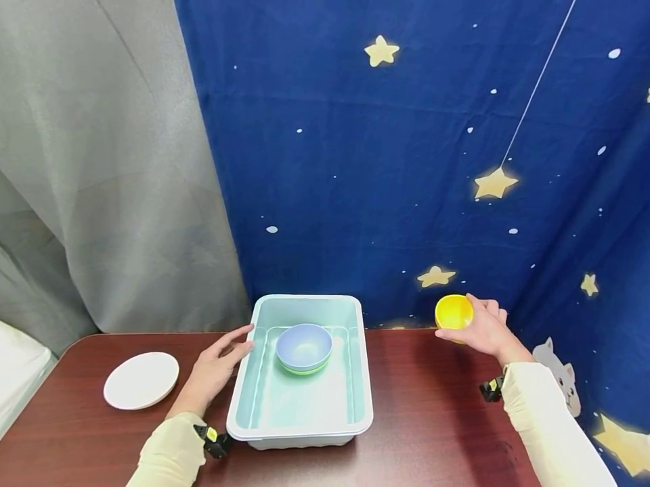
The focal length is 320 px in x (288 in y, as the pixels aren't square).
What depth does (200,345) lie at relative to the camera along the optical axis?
735 mm

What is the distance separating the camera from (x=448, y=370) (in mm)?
680

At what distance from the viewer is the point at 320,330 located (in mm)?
682

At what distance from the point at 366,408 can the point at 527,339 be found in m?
0.46

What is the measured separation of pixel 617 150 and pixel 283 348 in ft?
2.31

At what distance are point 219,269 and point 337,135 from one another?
353 millimetres

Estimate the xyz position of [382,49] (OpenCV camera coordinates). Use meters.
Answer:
(0.068, -0.253, 0.369)

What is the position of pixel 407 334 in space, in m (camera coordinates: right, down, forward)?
(0.202, 0.246, 0.758)

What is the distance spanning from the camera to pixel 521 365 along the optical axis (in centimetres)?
43.1

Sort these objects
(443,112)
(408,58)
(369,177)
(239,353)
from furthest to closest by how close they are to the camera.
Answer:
(239,353), (369,177), (443,112), (408,58)

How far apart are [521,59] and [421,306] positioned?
21.39 inches

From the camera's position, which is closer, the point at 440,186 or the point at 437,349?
the point at 440,186

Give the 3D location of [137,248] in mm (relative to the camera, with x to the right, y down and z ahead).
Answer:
(-317, 9, 593)

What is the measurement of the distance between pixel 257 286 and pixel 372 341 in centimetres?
30.9

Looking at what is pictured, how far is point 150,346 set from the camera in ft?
2.41

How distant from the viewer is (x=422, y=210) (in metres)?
0.52

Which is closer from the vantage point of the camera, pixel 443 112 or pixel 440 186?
pixel 443 112

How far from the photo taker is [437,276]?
25.44 inches

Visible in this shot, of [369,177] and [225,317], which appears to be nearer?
[369,177]

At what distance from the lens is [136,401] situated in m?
0.59

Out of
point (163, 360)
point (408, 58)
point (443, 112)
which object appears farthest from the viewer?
point (163, 360)

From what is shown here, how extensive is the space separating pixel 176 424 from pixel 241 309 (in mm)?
273

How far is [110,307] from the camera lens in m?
0.71
